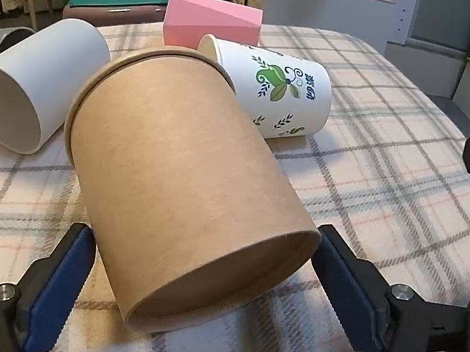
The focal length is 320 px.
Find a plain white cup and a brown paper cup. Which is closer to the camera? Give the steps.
Plain white cup: at (23, 91), depth ≈ 16.4 cm
Brown paper cup: at (195, 214), depth ≈ 8.3 cm
Comparison: 8.3 < 16.4
Closer: brown paper cup
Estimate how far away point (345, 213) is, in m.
0.169
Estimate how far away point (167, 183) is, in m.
0.090
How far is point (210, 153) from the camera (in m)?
0.096
